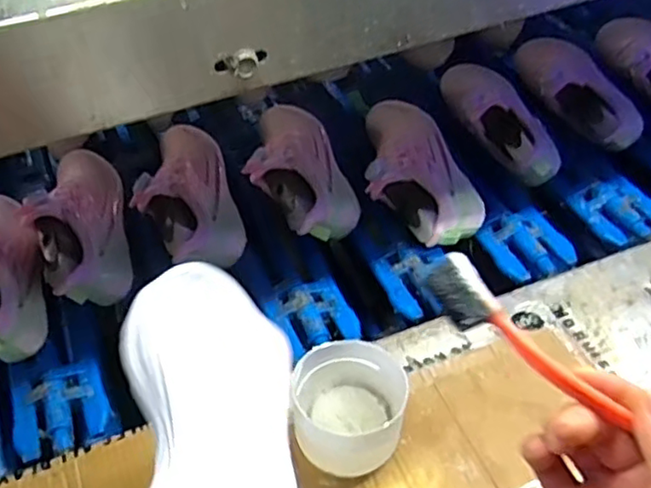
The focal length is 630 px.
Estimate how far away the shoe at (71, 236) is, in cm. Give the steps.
Edge pixels: (80, 148), (99, 305)
True size across the view ≈ 18.6 cm
Size in the image = sqrt((99 - 80)^2 + (305 - 148)^2) = 158 px
Distance = focal length * true size / size in the image = 630 * 18.6 / 158 = 74.2 cm
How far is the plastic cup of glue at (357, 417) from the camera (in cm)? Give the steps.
Edge pixels: (352, 339), (352, 478)
True size across the view ≈ 11.9 cm
Size in the image = 478 - 339 = 139 px
Distance = focal length * true size / size in the image = 630 * 11.9 / 139 = 53.9 cm
